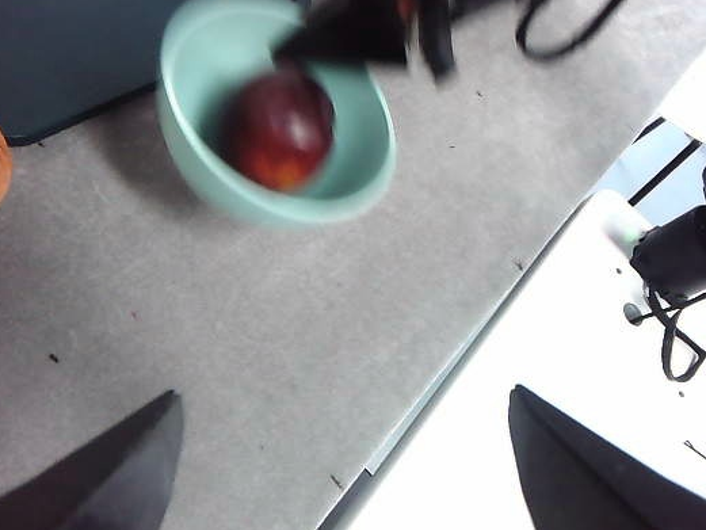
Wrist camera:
- how far the plum seen at [281, 130] from pixel [194, 424]
A: 13.4 inches
B: 6.3 inches
- B
- Let me check the distance from pixel [23, 312] to pixel [157, 377].
A: 2.8 inches
B: 5.1 inches
C: 1.6 inches
- A
- What depth would a depth sensor at the camera report for the plum seen at [281, 130]?
A: 19.0 inches
B: 12.6 inches
- B
- Compared with pixel [194, 424], is pixel [489, 106] closer to the camera?
A: No
B: Yes
- A
- Which lies at a shorter distance from the camera: pixel [495, 241] or pixel [23, 312]?
A: pixel [23, 312]
B: pixel [495, 241]
- A
- Is pixel [695, 214] farther from the camera than pixel [340, 515], or is it the other way around?
A: pixel [340, 515]
B: pixel [695, 214]
- B
- Say the depth of pixel [157, 377].
A: 34.9 inches
B: 20.9 inches
C: 12.5 inches
D: 58.3 inches
- C
